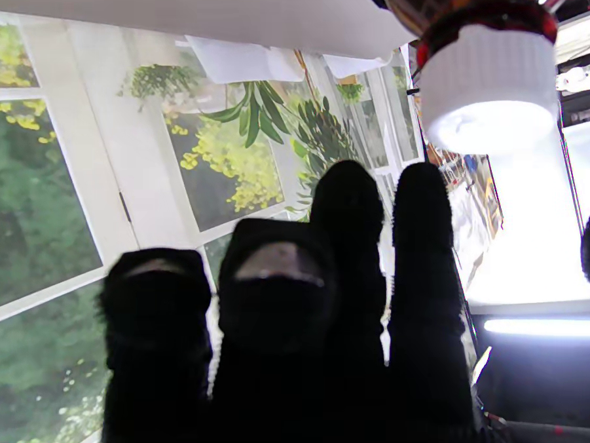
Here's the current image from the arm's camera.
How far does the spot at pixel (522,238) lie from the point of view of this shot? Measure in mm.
3077 mm.

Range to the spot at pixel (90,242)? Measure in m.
0.423 m.

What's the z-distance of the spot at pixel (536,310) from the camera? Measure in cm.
304.6 cm.

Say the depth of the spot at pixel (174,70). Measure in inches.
20.5 in.

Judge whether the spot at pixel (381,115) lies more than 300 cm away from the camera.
No.

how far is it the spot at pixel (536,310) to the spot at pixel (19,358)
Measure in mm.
3647 mm.

